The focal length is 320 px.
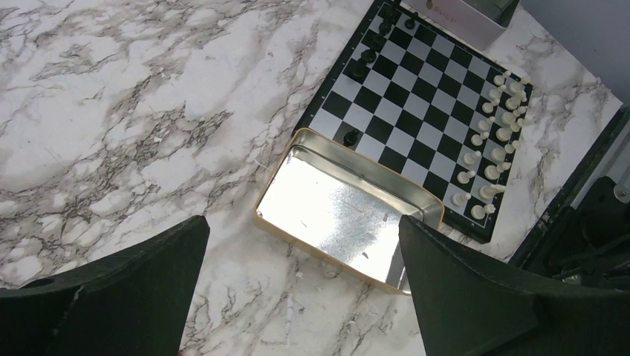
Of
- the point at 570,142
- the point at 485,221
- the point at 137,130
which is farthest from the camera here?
the point at 570,142

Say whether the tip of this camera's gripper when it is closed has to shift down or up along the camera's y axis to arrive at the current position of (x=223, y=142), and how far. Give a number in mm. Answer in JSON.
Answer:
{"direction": "up", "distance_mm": 66}

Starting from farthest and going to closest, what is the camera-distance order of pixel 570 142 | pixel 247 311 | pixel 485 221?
pixel 570 142 > pixel 485 221 > pixel 247 311

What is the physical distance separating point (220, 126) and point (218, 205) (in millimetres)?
98

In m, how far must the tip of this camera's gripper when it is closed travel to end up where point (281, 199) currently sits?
0.228

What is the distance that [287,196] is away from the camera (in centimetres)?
37.7

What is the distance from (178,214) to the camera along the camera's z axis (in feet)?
1.140

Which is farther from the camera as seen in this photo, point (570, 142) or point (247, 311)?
point (570, 142)

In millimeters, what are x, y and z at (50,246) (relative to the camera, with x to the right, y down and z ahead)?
(-263, 64, 312)

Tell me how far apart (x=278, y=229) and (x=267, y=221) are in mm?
14

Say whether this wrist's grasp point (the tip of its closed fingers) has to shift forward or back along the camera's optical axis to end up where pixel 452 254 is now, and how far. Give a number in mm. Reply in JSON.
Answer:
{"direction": "back", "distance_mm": 54}

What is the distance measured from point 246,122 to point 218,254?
0.160 meters

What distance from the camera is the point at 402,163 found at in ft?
1.343

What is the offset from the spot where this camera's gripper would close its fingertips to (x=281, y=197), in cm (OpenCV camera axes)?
(-3.6, 0.0, 22.6)

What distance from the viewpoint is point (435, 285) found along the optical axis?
4.13 inches

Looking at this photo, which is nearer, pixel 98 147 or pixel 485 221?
pixel 98 147

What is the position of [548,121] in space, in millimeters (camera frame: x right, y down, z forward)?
(371, -97, 511)

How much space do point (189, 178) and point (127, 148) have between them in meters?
0.076

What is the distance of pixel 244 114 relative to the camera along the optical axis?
399mm

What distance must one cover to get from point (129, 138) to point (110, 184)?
0.184 ft

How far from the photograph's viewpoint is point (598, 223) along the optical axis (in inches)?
17.09

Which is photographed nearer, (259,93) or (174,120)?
(174,120)

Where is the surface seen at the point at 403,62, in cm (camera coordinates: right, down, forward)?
(12.3, -17.1, 45.9)

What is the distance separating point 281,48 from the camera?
0.441 m

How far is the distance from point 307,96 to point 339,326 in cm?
28.6

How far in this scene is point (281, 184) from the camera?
1.246ft

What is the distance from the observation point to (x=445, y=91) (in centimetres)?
46.0
